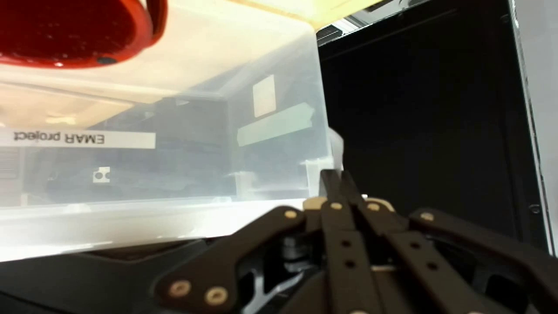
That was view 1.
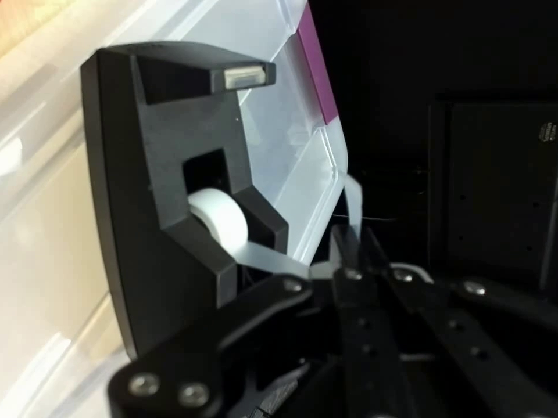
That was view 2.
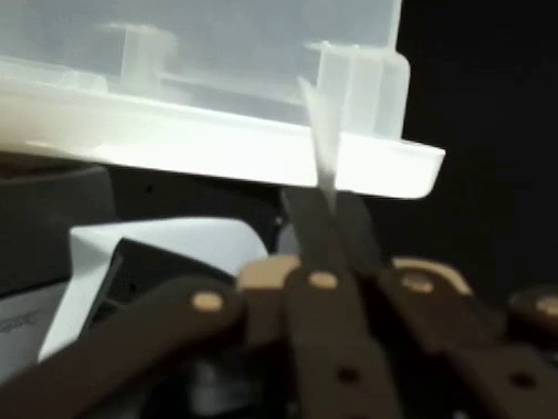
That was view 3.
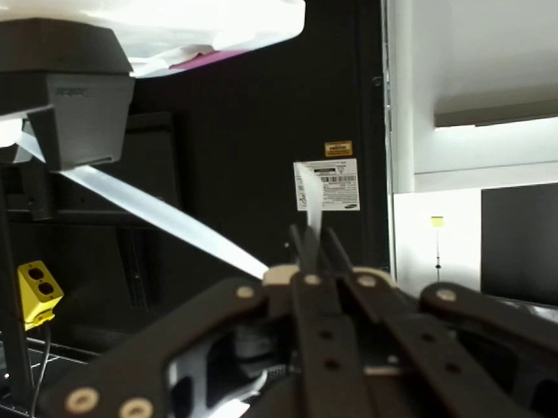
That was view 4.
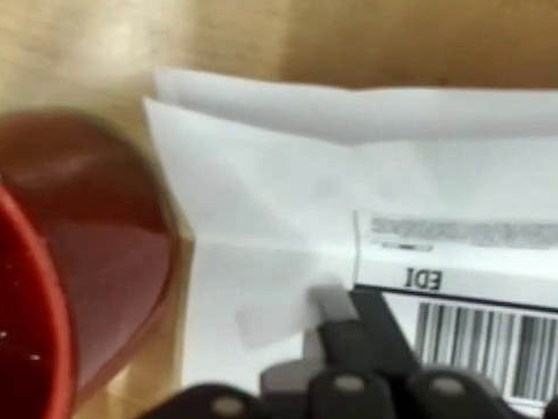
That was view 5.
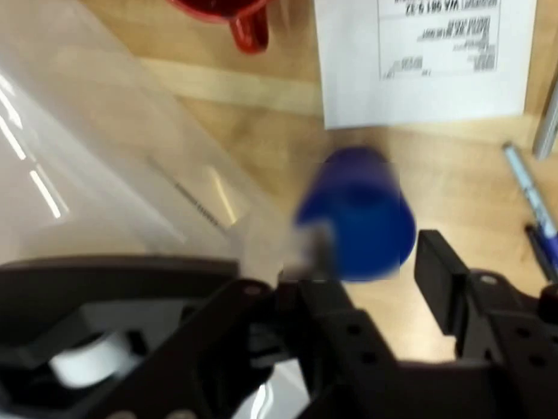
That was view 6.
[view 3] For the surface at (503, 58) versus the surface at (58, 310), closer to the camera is the surface at (58, 310).
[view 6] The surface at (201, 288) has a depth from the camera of 8.1 in.
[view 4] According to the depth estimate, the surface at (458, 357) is 3.7 in from the camera.
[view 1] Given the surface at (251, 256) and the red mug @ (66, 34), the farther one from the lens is the red mug @ (66, 34).
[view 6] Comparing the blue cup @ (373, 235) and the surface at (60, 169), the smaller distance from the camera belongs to the blue cup @ (373, 235).
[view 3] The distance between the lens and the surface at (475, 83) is 23.6 in.
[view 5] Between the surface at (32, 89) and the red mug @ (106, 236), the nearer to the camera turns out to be the red mug @ (106, 236).
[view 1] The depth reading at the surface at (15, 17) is 5.1 in.
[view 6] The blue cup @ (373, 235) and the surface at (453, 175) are 4.1 in apart.
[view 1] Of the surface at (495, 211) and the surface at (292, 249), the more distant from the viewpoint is the surface at (495, 211).
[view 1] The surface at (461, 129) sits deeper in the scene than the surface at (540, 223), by 2.6 in.
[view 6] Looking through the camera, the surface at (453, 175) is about 13.7 in away.
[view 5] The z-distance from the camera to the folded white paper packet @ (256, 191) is 8.7 in.
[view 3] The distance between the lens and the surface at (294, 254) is 5.9 in.
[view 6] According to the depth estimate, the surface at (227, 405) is 4.2 in from the camera.
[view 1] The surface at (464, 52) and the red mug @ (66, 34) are 20.6 in apart.
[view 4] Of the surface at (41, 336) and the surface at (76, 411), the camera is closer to the surface at (76, 411).
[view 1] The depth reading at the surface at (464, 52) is 19.2 in.
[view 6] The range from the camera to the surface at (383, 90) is 13.0 in.
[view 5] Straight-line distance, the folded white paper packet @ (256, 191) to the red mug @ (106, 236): 1.8 in.
